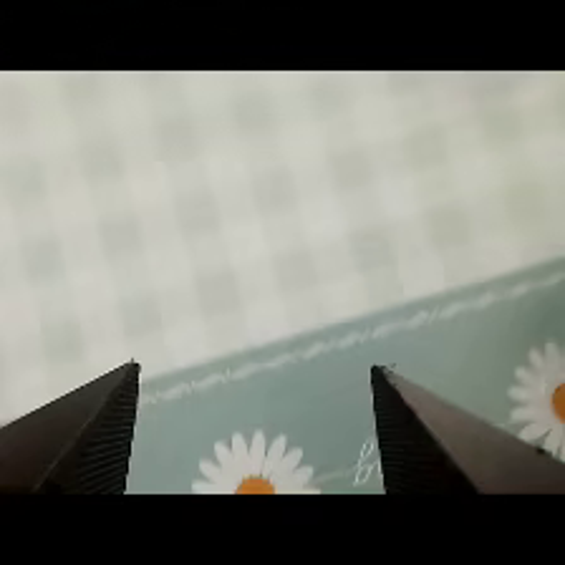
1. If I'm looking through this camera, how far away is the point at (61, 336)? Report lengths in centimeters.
~57.8 centimeters
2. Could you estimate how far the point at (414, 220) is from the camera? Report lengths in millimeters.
~586 millimeters
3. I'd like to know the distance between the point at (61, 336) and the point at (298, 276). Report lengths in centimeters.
~23.4 centimeters
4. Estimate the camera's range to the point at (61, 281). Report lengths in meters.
~0.582 meters
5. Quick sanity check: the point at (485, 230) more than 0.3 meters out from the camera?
yes
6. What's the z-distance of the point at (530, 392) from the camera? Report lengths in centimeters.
~57.2 centimeters
